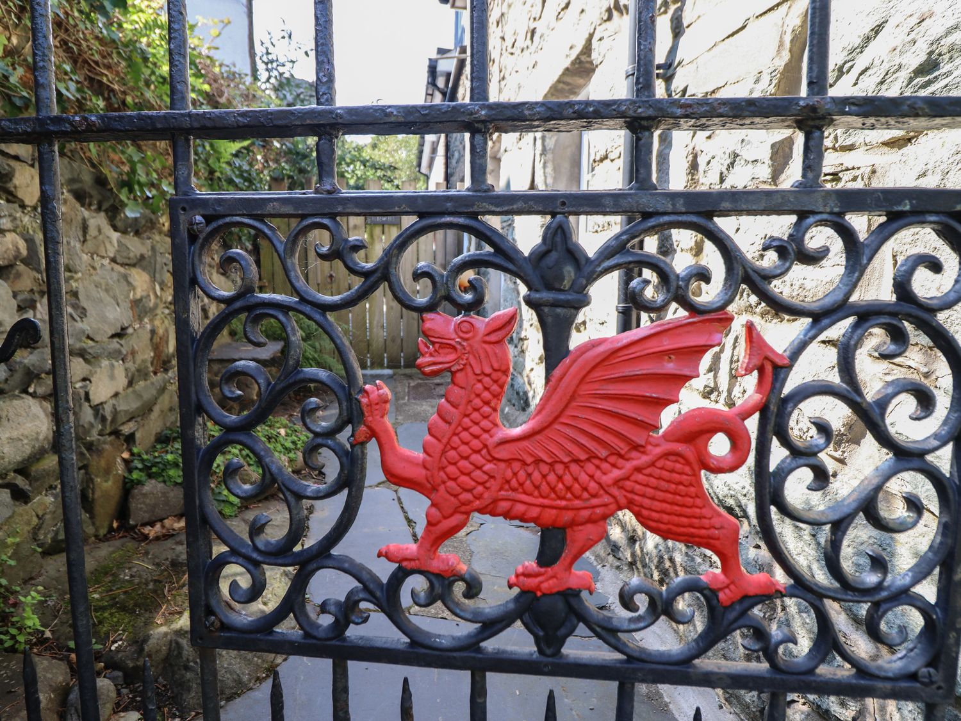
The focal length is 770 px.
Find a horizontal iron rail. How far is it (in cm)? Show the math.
Position in the image: (580, 665)
Opposite edges: (199, 636), (949, 694)
Size in the image = sqrt((949 - 199)**2 + (694 - 636)**2) = 752 px
Actual size ~ 93.7 cm
Distance = focal length * actual size / size in the image = 770 * 93.7 / 752 = 95.9 cm
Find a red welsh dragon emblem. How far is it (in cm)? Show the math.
Position in the image: (573, 443)
Opposite edges: (353, 439), (749, 447)
Size in the image = sqrt((749 - 353)**2 + (447 - 439)**2) = 396 px
Actual size ~ 48.0 cm
Distance = focal length * actual size / size in the image = 770 * 48.0 / 396 = 93.3 cm
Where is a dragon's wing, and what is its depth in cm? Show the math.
Position in the image: (613, 391)
Opposite edges: (501, 459), (730, 314)
Size in the image = sqrt((730 - 501)**2 + (459 - 314)**2) = 271 px
Actual size ~ 32.4 cm
Distance = focal length * actual size / size in the image = 770 * 32.4 / 271 = 92.1 cm
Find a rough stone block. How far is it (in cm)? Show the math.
Position in the image: (105, 484)
Opposite edges: (101, 534), (109, 438)
Size in the image = sqrt((109 - 101)**2 + (534 - 438)**2) = 96 px
Actual size ~ 26.3 cm
Distance = focal length * actual size / size in the image = 770 * 26.3 / 96 = 210.9 cm
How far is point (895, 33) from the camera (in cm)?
110.6
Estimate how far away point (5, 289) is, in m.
1.682
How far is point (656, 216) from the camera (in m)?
0.921
